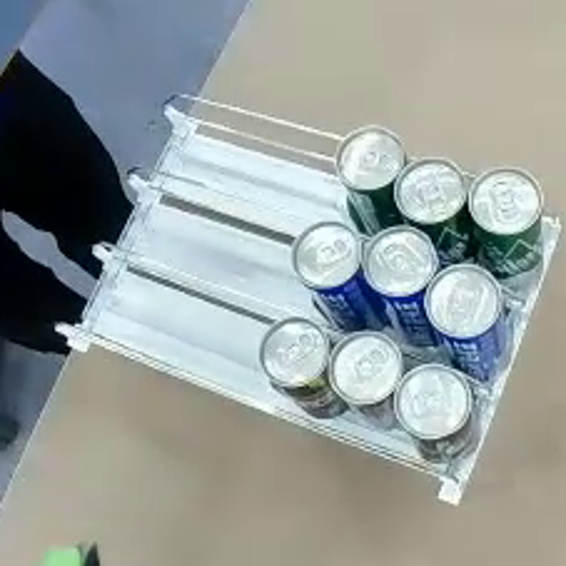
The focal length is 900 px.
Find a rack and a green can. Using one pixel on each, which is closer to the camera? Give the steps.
Rack: pixel (198, 278), depth ≈ 79.0 cm
Green can: pixel (507, 198), depth ≈ 61.1 cm
Depths: 61.1 < 79.0
Answer: green can
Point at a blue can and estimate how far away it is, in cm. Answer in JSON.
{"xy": [325, 253], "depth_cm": 62.2}
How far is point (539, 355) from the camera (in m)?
0.712
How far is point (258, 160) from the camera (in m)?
0.817
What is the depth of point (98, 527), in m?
0.735
